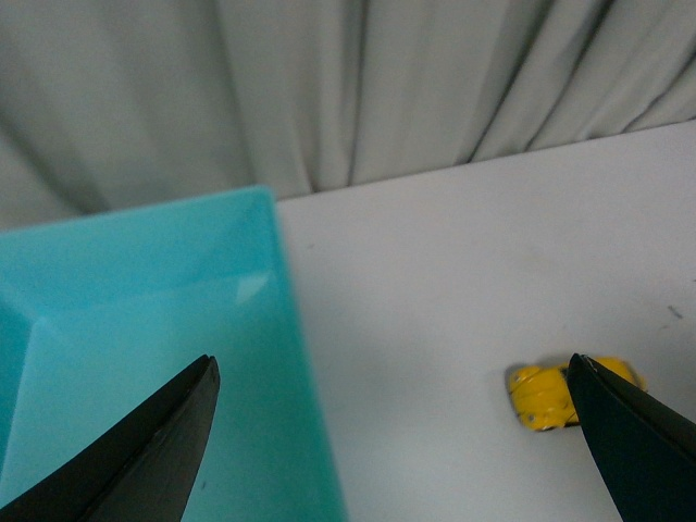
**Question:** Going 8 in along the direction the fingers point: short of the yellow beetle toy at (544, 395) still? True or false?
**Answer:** False.

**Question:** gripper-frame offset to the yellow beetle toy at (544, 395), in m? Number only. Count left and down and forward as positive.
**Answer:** -0.140, 0.178, 0.157

